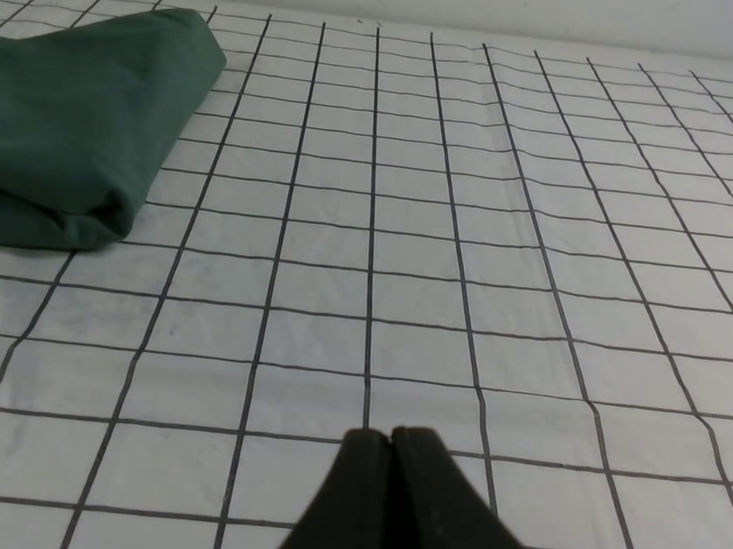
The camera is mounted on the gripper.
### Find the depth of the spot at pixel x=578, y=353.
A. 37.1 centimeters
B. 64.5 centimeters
A

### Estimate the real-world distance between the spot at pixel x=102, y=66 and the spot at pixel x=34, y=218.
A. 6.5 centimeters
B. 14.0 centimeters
B

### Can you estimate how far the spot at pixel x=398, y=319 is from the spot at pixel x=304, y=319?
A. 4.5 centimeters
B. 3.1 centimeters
A

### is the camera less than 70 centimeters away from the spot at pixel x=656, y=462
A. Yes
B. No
A

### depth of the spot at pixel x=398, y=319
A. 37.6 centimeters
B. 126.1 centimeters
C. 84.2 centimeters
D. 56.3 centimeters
A

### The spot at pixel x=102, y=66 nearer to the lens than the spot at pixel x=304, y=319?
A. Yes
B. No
B

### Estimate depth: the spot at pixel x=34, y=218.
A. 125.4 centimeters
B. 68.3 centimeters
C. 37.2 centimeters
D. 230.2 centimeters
C

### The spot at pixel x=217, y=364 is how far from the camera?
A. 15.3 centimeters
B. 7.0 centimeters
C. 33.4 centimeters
C

